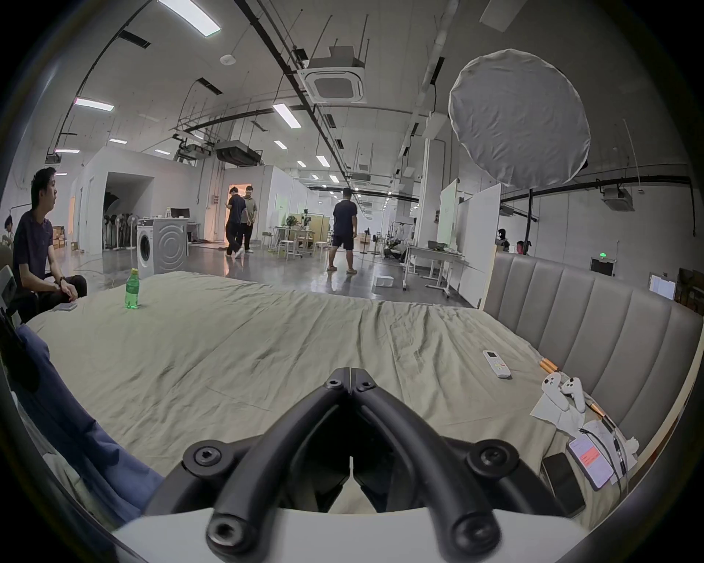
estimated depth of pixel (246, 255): 16.6ft
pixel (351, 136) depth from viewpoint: 20.8ft
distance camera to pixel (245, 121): 16.7ft
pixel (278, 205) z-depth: 23.0ft
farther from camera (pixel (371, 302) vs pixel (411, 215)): Pixel (411, 215)
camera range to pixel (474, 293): 8.8ft
